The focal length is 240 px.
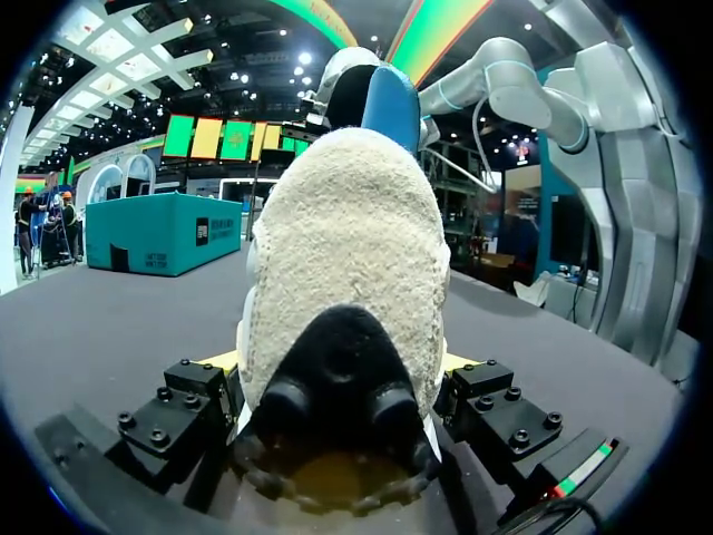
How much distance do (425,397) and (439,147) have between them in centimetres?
269.8

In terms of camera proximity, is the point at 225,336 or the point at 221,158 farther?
the point at 221,158

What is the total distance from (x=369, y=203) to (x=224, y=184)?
17.797 ft

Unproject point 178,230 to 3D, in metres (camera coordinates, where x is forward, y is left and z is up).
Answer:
(0.314, 0.283, 0.061)

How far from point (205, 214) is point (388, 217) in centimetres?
46.0

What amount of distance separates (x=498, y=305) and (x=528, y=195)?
429.9cm

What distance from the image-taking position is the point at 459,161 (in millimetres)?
2218

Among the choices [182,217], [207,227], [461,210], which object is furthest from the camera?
[461,210]

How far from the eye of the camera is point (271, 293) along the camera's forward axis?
6.8 centimetres

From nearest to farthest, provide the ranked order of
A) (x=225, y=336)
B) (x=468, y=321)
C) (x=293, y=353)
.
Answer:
(x=293, y=353) < (x=225, y=336) < (x=468, y=321)

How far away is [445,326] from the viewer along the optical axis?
0.24 metres

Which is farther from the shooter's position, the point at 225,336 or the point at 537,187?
the point at 537,187

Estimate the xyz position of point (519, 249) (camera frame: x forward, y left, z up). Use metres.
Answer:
(3.240, -2.896, 0.303)

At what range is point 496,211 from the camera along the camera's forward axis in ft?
13.07

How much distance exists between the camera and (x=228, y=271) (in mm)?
397

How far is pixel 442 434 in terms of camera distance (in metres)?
0.09

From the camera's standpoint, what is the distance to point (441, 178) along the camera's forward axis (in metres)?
2.27

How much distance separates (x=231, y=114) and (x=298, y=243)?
6.45 m

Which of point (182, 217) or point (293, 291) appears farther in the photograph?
point (182, 217)

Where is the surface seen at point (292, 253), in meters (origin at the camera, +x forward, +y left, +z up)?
(0.070, 0.017, 0.004)

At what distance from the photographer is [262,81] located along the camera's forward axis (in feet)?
13.15

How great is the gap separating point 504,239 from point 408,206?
15.155 ft

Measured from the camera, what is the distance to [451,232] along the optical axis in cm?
248.7
